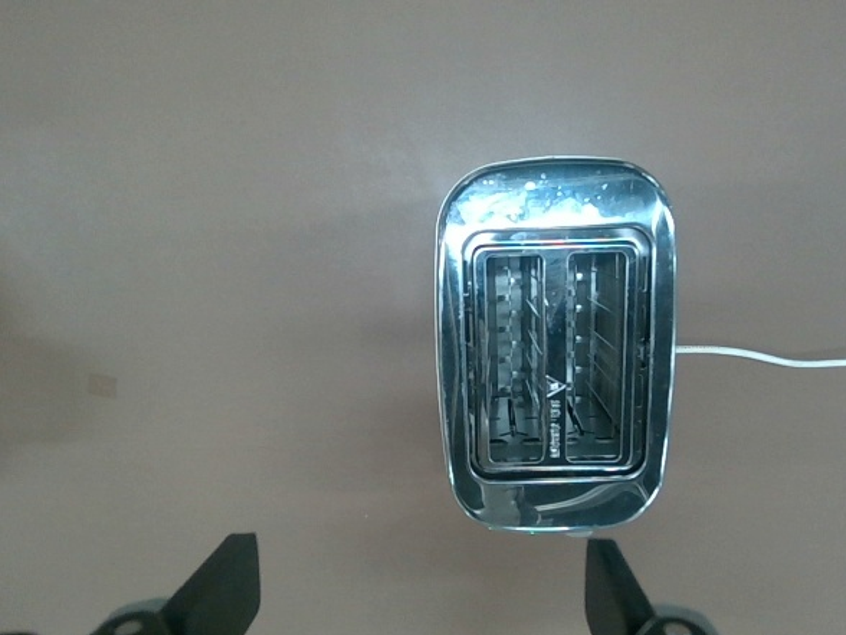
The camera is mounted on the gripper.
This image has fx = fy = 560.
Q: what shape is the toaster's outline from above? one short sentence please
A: it's a rectangle with rounded corners.
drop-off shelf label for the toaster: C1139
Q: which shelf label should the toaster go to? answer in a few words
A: shelf C1139
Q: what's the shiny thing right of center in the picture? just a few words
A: a two-slot toaster
Q: vertical distance from gripper axis to the toaster at pixel (x=554, y=339) (end-effector frame)?
A: In the eye-in-hand camera, the up/down gap between the gripper's aim and the toaster at pixel (x=554, y=339) is 4.2cm up.
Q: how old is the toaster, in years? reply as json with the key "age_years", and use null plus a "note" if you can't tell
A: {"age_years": null, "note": "can't tell the toaster's age from a photo"}
